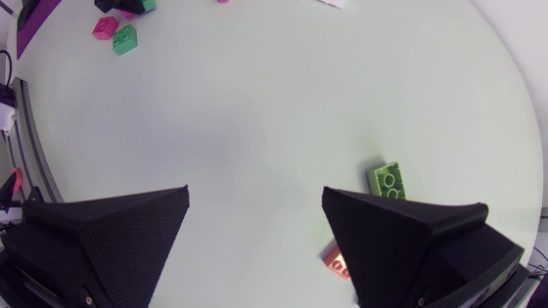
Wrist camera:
* **depth reading for the spot at pixel <196, 117>:** 225 mm
* **sensor-to-spot at pixel <372, 46> distance:** 242 mm
* **dist the spot at pixel <196, 117> to the spot at pixel <372, 46>:** 233 mm
* **camera-to-spot at pixel <399, 26> distance:** 249 mm
* **estimated 3D distance, the spot at pixel <92, 99> to the spot at pixel <294, 133>:** 272 mm
* **the spot at pixel <315, 178> depth:** 222 mm
